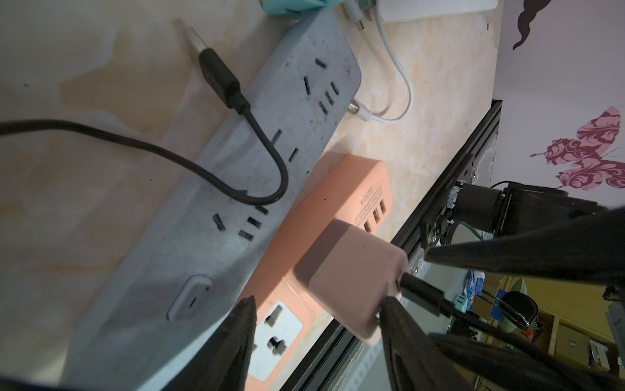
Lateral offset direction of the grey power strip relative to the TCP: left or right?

Left.

